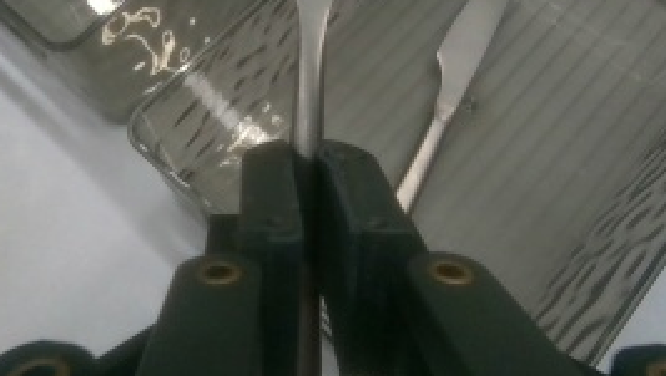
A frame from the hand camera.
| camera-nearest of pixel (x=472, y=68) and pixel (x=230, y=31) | Pixel (x=230, y=31) |
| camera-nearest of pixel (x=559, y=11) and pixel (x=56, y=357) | Pixel (x=56, y=357) |
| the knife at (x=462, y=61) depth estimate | 11 in |
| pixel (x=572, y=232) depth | 10 in |
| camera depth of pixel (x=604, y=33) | 11 in |
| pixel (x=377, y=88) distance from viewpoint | 11 in |
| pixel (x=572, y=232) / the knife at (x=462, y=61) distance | 4 in |
